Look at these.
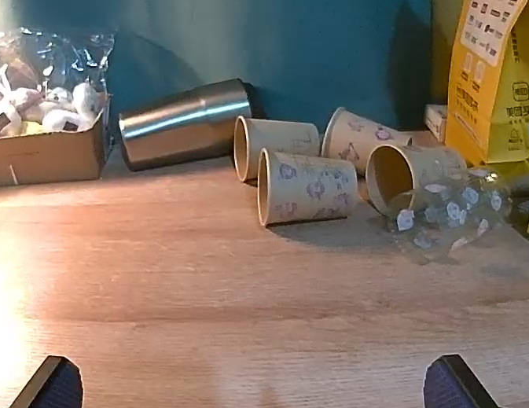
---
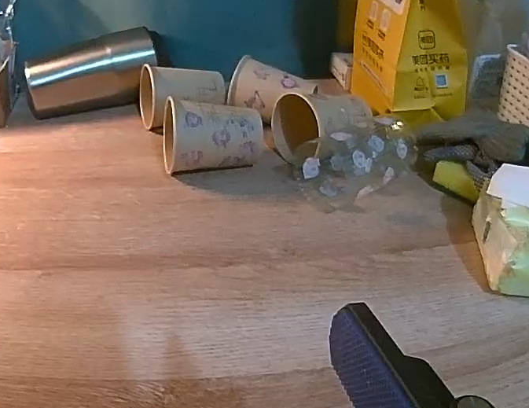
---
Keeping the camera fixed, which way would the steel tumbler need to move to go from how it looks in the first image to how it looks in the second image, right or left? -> left
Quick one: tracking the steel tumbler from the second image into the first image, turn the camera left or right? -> right
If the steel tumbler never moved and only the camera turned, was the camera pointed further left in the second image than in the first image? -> no
